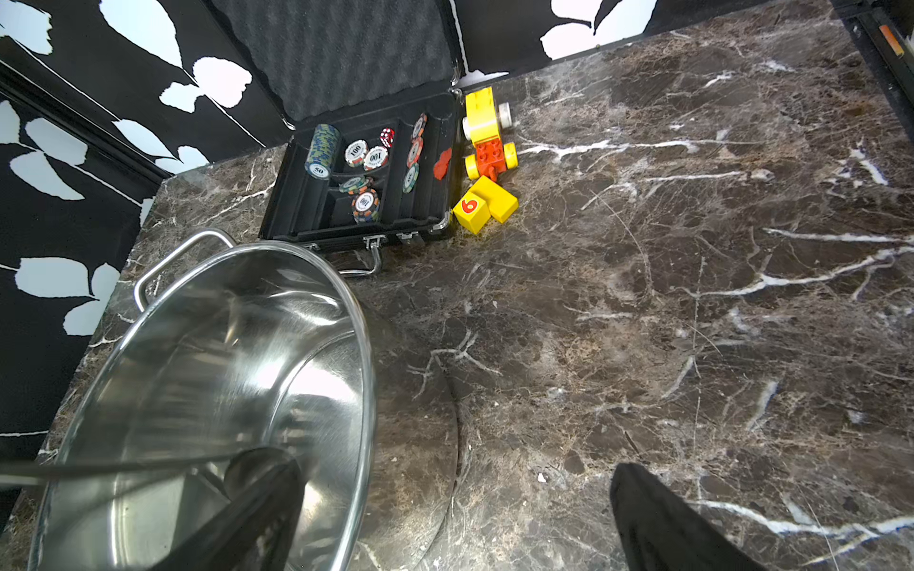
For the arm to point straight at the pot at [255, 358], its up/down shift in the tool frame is 117 millimeters down.
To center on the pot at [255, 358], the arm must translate left.
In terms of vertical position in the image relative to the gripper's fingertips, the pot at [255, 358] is further up.
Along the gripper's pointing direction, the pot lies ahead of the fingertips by 204 millimeters.
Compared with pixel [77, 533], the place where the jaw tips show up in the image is higher.
